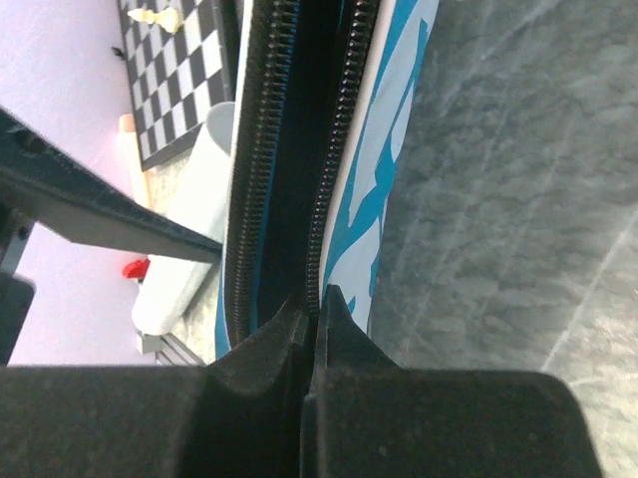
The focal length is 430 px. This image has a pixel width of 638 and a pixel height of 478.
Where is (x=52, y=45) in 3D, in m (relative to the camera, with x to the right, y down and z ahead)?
(-0.386, -0.280, 0.633)

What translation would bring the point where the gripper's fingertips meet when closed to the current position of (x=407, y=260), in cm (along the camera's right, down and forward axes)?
(5.7, -0.4, 12.8)

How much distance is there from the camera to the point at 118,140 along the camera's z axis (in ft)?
2.302

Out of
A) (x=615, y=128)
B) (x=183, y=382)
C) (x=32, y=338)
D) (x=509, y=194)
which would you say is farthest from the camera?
(x=32, y=338)

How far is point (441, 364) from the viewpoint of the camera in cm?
26.6

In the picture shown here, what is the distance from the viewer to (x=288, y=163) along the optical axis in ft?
0.334

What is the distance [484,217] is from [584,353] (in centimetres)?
8.0

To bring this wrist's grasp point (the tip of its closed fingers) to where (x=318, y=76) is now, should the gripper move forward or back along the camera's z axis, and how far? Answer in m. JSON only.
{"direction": "back", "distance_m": 0.057}

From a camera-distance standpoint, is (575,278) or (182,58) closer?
(575,278)

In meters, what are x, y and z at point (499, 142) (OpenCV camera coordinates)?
(0.092, -0.049, 0.215)

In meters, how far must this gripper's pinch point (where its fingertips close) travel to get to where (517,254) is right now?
0.122

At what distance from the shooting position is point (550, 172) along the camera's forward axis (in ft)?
0.647

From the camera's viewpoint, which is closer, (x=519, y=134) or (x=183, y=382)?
(x=183, y=382)

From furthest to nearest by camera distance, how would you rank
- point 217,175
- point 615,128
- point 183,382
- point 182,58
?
point 182,58, point 217,175, point 615,128, point 183,382

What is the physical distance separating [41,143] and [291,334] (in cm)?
10.6

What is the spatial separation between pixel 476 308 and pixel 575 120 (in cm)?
10.9

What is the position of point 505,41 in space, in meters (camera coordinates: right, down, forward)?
(0.091, -0.096, 0.206)

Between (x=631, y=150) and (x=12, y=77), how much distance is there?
73.1 cm

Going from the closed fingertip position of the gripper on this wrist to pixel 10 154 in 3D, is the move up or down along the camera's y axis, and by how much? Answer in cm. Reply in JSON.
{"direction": "up", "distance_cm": 4.3}

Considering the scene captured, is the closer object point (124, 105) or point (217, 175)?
point (217, 175)

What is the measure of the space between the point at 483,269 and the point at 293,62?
7.08 inches

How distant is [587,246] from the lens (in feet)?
0.618

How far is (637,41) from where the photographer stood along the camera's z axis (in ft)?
0.536

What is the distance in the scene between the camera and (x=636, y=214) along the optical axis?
17.2cm

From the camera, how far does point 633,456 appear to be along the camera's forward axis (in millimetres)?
184

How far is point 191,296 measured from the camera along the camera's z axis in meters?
0.571

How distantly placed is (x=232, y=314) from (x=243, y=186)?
1.65 inches
